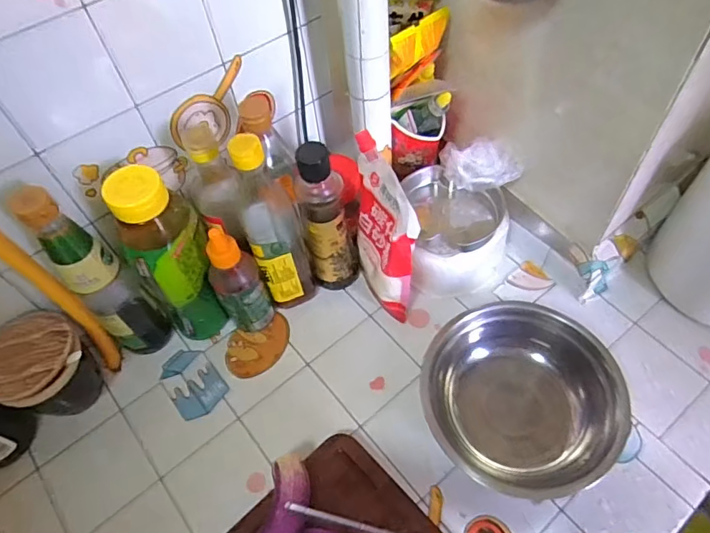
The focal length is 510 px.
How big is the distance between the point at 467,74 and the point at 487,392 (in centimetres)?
39.0

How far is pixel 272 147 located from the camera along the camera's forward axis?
0.561 metres

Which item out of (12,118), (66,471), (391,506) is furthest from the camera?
(66,471)

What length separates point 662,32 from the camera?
403 mm

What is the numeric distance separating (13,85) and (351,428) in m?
0.457

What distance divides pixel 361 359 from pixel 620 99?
0.390 metres

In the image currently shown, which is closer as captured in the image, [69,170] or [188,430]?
[69,170]

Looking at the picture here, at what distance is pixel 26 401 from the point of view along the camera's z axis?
52.3 cm

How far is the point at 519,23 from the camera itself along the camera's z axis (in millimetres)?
526

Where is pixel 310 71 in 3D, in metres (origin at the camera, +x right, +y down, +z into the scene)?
(-0.053, -0.235, 0.616)

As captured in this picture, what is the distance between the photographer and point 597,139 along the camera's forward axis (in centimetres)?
51.0

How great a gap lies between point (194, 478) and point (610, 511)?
1.418 feet

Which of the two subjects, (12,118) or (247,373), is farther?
(247,373)

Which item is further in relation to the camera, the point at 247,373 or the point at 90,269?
the point at 247,373

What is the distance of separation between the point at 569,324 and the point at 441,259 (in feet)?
0.533

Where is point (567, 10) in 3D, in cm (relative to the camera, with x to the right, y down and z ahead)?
(19.8, -23.8, 46.7)

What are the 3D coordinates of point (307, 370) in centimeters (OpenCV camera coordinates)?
(-5.7, 12.5, 61.8)

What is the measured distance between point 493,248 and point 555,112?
18.6 centimetres

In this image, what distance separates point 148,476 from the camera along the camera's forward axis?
1.824 feet

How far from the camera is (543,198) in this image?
0.630 meters

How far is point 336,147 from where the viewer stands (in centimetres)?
73.1

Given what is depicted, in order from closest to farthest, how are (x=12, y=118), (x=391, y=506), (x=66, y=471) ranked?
(x=12, y=118) → (x=391, y=506) → (x=66, y=471)

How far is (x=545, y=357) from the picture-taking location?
0.571 meters
